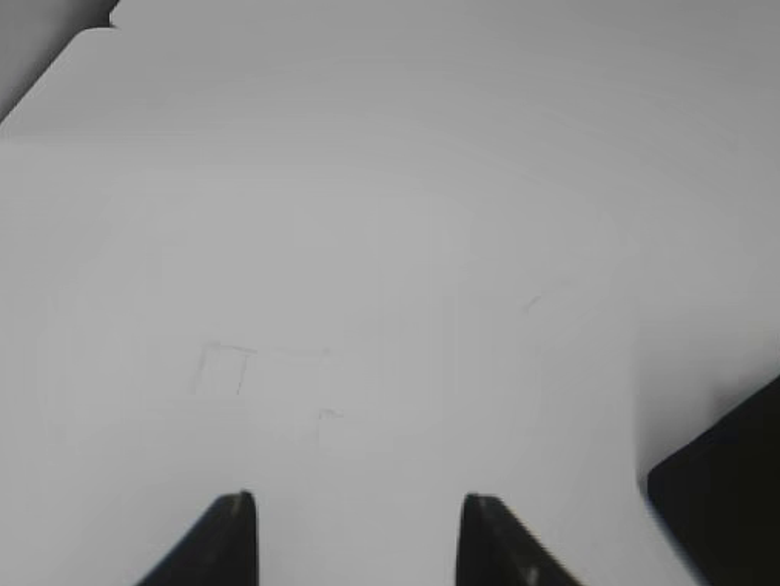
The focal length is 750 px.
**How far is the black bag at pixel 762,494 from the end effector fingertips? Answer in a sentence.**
From the fingertips, the distance to the black bag at pixel 762,494 comes to 27.3 cm.

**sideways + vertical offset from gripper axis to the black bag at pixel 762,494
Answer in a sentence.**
To center the black bag at pixel 762,494 on the tool axis, the gripper moves 17.4 cm right and 10.0 cm down.

